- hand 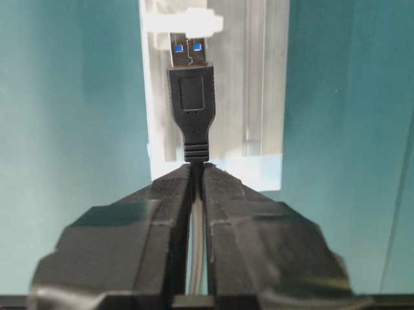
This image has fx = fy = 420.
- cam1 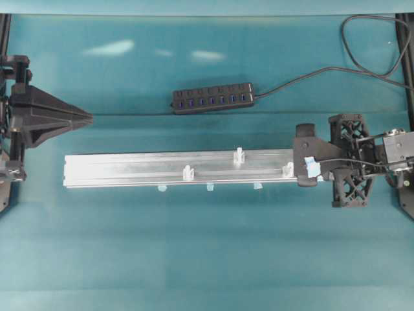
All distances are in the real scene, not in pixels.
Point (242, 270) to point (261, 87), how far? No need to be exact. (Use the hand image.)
132 mm
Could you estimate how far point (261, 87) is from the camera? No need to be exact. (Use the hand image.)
190 mm
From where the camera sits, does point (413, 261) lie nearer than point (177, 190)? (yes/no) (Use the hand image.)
no
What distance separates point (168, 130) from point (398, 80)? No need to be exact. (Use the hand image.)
121 mm
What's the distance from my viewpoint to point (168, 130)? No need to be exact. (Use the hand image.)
188 mm
